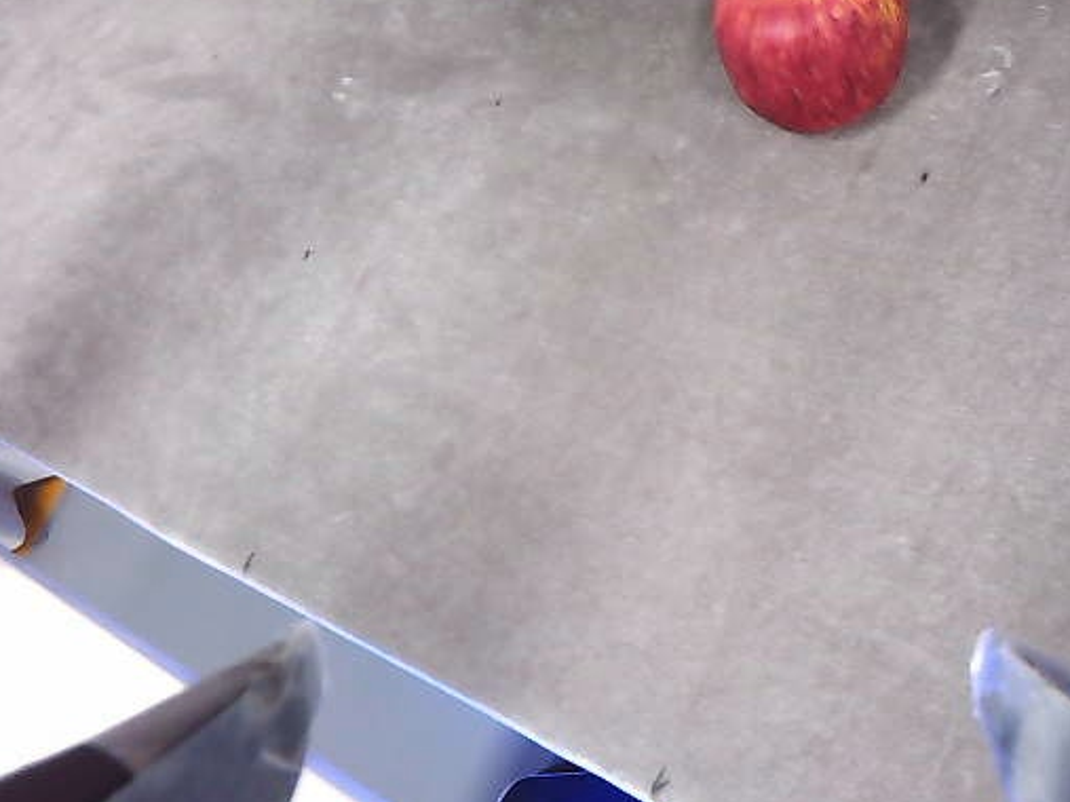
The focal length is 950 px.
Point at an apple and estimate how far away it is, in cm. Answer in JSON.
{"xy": [809, 43], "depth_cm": 34.0}
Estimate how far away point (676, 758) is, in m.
0.332
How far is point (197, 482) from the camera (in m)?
0.455
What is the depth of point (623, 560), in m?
0.363
